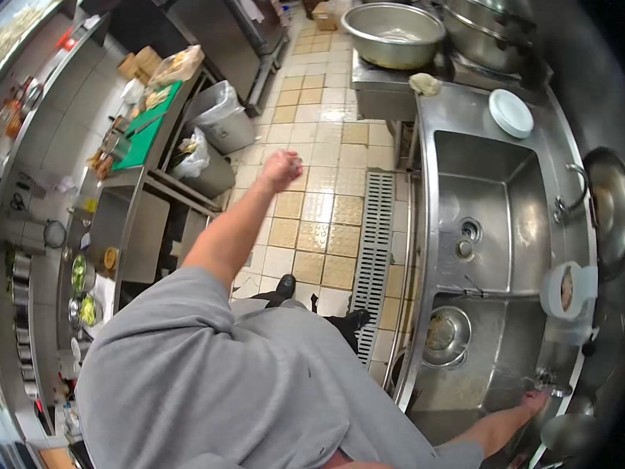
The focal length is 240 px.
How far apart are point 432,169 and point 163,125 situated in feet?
4.648

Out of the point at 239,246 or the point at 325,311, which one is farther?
the point at 325,311

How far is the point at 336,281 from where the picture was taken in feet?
5.220

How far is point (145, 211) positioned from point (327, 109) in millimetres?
1746

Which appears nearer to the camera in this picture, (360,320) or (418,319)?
(418,319)

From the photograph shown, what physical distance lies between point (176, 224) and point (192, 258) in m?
1.378

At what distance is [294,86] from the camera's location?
2220 millimetres

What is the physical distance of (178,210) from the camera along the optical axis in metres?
1.449

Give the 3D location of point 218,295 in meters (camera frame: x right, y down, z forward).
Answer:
(-0.108, 0.072, 0.260)

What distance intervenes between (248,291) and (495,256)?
1.571 meters

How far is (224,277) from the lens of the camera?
0.354 m

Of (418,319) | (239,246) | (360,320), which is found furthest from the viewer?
(360,320)

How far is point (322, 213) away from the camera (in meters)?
1.734

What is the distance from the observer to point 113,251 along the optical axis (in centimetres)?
123.6

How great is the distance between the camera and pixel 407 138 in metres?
1.419

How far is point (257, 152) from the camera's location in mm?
2048

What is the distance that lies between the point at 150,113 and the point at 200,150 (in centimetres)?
45.1

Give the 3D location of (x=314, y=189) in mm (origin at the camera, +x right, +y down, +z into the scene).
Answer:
(18, -337, 1780)

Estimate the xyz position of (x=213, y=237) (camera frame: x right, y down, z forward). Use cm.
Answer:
(-15.9, 0.5, 36.5)

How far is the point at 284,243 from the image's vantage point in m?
1.730

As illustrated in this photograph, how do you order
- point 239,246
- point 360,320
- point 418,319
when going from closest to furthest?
1. point 239,246
2. point 418,319
3. point 360,320

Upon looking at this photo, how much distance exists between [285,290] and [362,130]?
142.2 centimetres
